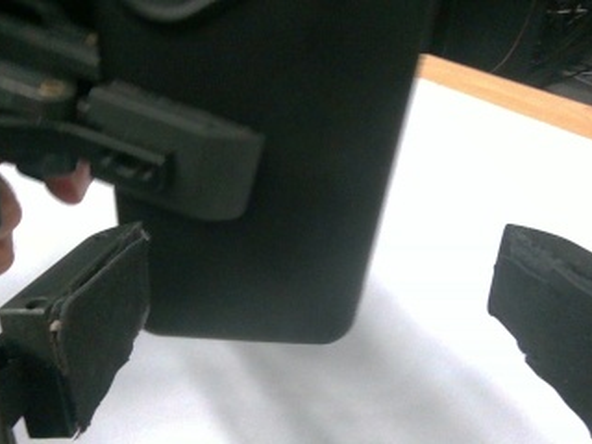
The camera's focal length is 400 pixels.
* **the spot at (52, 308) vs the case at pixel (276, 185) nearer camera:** The spot at (52, 308)
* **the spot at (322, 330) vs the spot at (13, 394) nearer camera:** The spot at (13, 394)
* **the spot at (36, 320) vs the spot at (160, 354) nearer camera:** The spot at (36, 320)
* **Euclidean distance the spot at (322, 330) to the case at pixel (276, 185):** 0.057 m
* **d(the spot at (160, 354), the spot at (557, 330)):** 0.209 m
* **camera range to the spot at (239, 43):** 0.079 m
